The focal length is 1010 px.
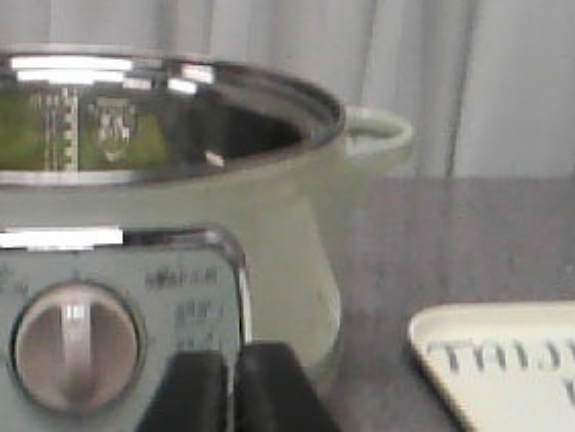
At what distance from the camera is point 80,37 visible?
75.2 cm

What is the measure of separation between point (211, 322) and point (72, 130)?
22.2 centimetres

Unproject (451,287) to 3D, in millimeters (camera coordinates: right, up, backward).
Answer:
(97, -42, -613)

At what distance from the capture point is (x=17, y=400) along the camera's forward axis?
12.64 inches

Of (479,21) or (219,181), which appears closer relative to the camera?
(219,181)

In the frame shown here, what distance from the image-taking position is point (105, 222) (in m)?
0.32

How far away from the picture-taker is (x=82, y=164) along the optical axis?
1.740 ft

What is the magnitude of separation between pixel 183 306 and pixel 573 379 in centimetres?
24.4

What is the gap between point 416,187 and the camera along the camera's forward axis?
80.3 centimetres

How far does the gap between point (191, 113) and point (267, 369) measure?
41.6cm

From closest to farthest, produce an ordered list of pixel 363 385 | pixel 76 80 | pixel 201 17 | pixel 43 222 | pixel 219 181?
pixel 43 222
pixel 219 181
pixel 363 385
pixel 76 80
pixel 201 17

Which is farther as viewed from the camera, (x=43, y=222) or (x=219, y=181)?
(x=219, y=181)

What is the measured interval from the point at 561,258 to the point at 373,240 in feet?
0.39

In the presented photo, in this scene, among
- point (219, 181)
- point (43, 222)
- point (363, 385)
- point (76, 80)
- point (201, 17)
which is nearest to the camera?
point (43, 222)

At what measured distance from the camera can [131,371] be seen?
326 mm

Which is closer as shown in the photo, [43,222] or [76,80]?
[43,222]

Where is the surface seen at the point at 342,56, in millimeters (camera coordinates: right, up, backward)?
(44, 127, -803)

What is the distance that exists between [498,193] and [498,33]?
0.13 metres

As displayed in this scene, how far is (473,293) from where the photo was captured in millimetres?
604

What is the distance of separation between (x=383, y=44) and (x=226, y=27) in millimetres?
124

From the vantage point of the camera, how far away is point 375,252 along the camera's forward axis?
66.0 cm

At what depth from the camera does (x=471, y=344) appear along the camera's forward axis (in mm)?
529

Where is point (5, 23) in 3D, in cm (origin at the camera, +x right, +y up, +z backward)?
(-21.6, 14.7, -76.1)
